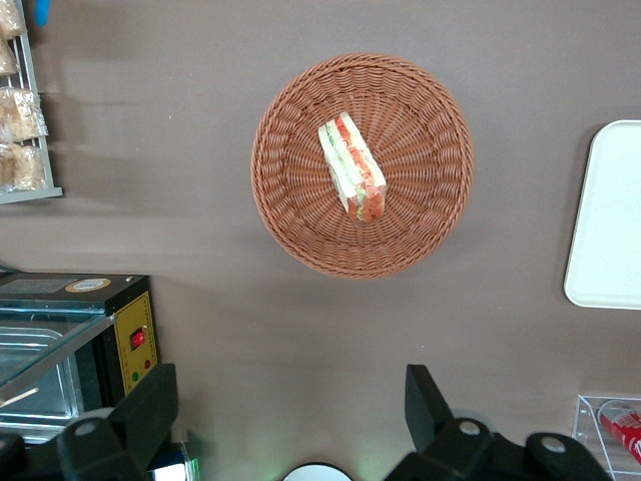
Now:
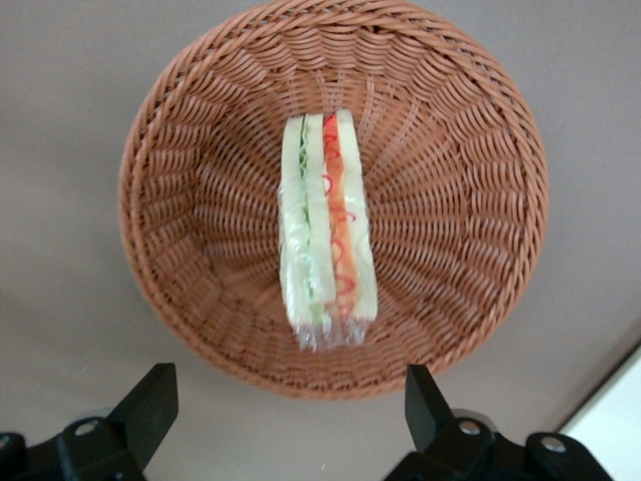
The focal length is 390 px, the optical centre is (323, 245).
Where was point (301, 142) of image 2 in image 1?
[328, 133]
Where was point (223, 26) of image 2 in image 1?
[277, 97]
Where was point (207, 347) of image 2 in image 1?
[318, 261]
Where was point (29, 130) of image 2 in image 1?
[200, 189]
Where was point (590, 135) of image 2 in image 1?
[478, 71]
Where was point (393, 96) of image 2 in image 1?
[364, 97]
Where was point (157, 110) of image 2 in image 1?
[260, 144]
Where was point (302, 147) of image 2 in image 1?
[329, 135]
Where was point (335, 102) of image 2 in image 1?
[338, 112]
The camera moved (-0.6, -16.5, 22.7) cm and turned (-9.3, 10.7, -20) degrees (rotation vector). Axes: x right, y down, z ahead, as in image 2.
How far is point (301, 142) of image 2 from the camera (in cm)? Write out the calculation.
Match in image 1: (328, 133)
Lens distortion: small
Without the rotation = (328, 133) rotated by (9.3, -10.7, 20) degrees = (306, 57)
Shift in y = 57 - 142 = -85 px
Pixels from centre = 57 - 245 = -188 px
Depth = (focal length × move down - pixels from centre × move ahead) / shift = (390 × (-16.5) - (-188) × 22.7) / (-85) = (-6435 - (-4267.6)) / (-85) = -2167.4 / (-85) = 25.5 cm
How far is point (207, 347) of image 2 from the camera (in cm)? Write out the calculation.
Match in image 1: (318, 261)
Lens distortion: small
Without the rotation = (318, 261) rotated by (9.3, -10.7, 20) degrees = (251, 183)
Shift in y = 183 - 347 = -164 px
Pixels from centre = 183 - 245 = -62 px
Depth = (focal length × move down - pixels from centre × move ahead) / shift = (390 × (-16.5) - (-62) × 22.7) / (-164) = (-6435 - (-1407.4)) / (-164) = -5027.6 / (-164) = 30.7 cm
